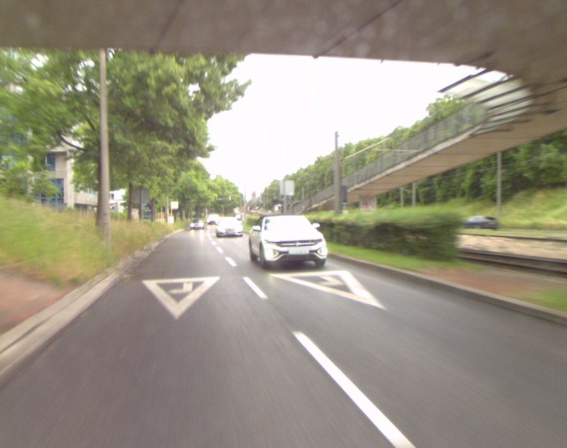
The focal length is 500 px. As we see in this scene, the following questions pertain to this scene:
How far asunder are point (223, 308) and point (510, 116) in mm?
14887

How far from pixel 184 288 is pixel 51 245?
3446 millimetres

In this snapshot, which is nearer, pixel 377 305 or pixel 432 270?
pixel 377 305

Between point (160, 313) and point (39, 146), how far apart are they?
9621 millimetres

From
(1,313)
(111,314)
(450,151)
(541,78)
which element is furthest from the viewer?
(450,151)

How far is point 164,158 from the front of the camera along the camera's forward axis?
1012 inches

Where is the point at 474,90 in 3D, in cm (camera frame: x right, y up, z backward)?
(504, 370, -1508)

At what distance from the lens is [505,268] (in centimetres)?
1568

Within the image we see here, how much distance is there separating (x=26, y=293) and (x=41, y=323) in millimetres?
1707

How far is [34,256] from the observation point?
9.70 meters

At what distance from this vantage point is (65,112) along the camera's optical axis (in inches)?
624

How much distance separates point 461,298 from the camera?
9156mm

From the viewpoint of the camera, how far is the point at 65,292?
29.1 ft

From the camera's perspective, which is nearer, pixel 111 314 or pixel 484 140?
pixel 111 314

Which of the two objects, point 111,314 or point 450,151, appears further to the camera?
point 450,151

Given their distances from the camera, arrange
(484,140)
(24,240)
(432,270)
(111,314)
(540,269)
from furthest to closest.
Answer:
(484,140), (540,269), (432,270), (24,240), (111,314)

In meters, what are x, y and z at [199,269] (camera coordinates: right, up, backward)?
(-2.62, -1.35, -14.58)

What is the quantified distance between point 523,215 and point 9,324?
56.2m

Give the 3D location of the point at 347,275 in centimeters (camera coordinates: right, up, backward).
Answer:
(138, -126, -1264)

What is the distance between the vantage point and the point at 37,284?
882cm

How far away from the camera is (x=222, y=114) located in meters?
19.9

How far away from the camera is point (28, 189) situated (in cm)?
2997

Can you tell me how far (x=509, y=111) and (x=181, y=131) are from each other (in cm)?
1106
